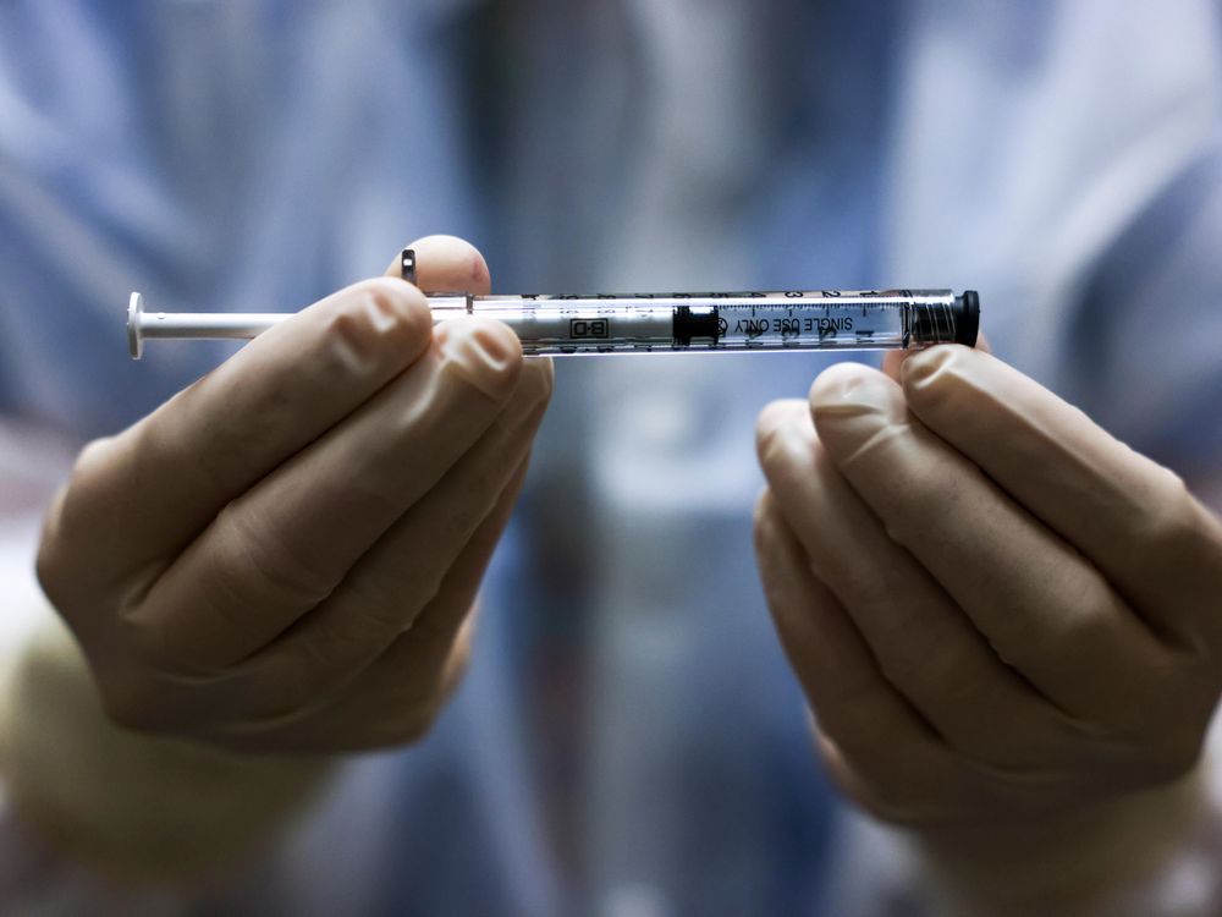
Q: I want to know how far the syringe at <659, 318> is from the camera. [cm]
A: 20.4 cm.
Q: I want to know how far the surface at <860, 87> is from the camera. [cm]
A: 26.3 cm.
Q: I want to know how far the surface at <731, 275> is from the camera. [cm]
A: 27.0 cm.
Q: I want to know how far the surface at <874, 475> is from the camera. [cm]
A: 19.1 cm.
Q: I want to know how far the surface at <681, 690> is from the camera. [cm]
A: 26.9 cm.
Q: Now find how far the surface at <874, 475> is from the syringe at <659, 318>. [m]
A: 0.042 m.
